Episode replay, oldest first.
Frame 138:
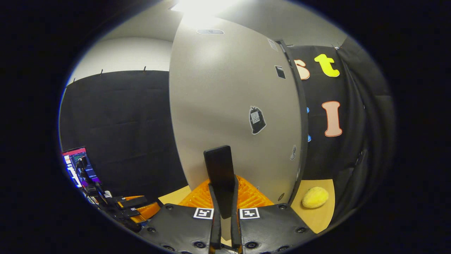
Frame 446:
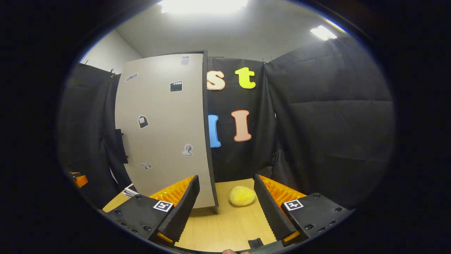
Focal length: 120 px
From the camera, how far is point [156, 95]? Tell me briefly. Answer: 0.303 m, roughly.
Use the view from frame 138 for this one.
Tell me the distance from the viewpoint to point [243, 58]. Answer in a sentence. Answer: Its depth is about 0.156 m.
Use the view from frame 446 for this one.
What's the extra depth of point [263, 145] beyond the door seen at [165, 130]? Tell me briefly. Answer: 0.679 m farther.
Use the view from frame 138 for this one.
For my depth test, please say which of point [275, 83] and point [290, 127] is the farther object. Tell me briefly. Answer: Farther: point [290, 127]
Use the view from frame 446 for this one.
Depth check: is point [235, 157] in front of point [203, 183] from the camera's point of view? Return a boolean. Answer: false
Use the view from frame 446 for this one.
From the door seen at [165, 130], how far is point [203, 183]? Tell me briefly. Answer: Roughly 0.244 m.
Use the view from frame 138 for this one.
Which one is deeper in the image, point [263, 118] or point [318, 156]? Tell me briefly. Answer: Probably point [318, 156].
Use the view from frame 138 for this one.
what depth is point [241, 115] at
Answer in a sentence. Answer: That's 0.156 m.
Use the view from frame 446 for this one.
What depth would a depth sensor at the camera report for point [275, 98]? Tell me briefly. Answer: 0.930 m.
